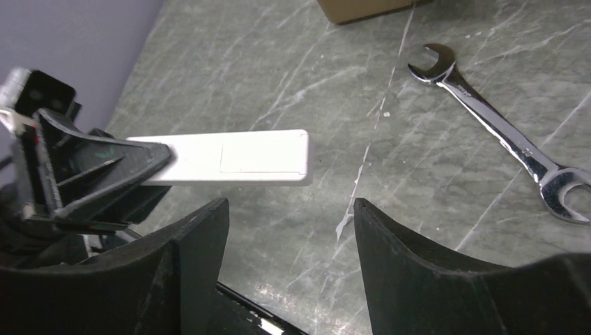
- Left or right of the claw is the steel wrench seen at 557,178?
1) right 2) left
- 1
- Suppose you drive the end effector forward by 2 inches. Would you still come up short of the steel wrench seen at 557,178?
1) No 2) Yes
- 2
